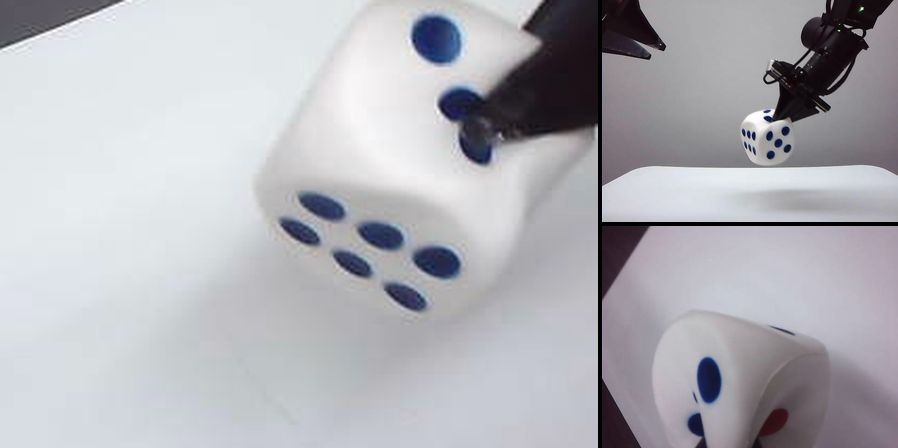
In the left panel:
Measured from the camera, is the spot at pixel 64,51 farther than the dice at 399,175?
yes
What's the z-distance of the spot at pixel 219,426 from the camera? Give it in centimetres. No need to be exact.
39 cm
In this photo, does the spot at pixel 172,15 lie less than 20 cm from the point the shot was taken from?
no
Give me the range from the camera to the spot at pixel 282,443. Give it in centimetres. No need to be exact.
40 cm
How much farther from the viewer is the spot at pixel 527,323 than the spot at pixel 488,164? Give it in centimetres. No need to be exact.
17 cm
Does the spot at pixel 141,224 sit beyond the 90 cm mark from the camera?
no
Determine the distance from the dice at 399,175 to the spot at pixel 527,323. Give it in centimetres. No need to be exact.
20 cm
